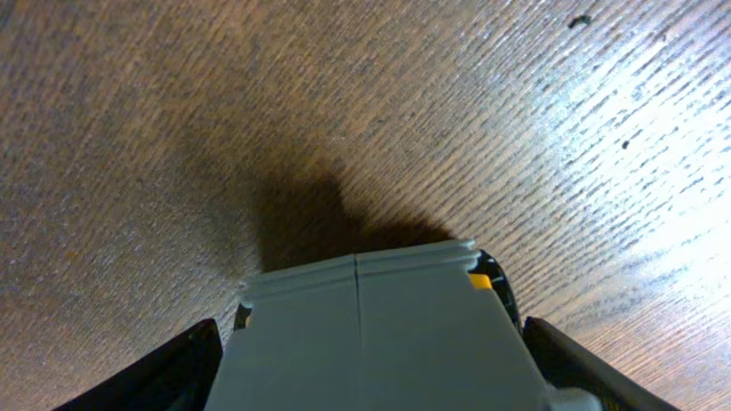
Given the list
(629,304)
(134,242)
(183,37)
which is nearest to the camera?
(183,37)

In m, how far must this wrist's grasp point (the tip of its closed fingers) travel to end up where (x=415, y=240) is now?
0.03

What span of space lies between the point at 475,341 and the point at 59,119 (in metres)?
0.10

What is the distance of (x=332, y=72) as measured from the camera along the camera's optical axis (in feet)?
0.26

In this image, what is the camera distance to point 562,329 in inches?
4.71

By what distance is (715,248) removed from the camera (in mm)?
108

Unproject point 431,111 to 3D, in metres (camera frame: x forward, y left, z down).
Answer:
(0.086, -0.016, -0.021)

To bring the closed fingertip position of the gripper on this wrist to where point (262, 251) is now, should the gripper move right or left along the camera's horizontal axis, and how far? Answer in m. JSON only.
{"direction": "left", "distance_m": 0.027}

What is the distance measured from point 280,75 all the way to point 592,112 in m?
0.07

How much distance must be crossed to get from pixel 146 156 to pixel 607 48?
0.354 ft

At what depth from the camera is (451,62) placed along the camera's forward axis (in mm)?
81

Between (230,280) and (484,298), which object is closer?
(484,298)

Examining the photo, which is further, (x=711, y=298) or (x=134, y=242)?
(x=711, y=298)

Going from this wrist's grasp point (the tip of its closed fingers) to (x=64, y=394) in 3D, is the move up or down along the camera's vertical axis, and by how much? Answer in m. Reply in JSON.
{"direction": "down", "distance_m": 0.026}

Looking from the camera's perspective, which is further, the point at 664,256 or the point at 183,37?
the point at 664,256

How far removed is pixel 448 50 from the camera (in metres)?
0.08

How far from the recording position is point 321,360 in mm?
72

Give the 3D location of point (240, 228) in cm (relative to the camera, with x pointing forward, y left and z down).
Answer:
(9.6, 3.2, 0.6)

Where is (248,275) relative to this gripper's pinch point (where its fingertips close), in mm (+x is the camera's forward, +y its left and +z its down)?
(8, 31, -15)

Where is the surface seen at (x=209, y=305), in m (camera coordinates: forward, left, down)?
(0.106, 0.044, 0.029)

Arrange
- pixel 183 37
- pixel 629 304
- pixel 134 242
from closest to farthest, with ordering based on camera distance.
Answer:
pixel 183 37
pixel 134 242
pixel 629 304

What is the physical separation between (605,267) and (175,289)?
0.409ft

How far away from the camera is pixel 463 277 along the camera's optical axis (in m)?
0.09

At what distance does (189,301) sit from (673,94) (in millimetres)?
136

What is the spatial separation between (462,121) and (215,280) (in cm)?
7.7

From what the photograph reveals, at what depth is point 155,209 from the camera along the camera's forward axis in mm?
92

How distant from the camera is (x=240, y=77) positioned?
8.0cm
